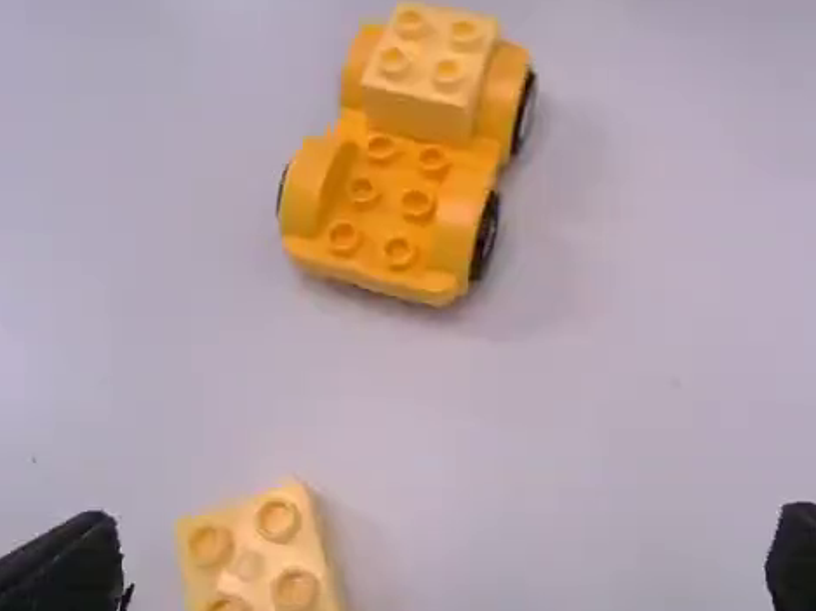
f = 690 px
Does the paler yellow block near 261,594 have to shift right to be in line with the gripper, which stays put? Answer yes or no. yes
State whether the yellow car lies to the right or left of the paler yellow block near 261,594 as seen in the image. right
Down or up in the picture: which way must the yellow car go to end up at the paler yellow block near 261,594? down
Assess: does a 20 centimetres forward motion of the gripper take the fingertips past the yellow car? Answer yes or no. yes
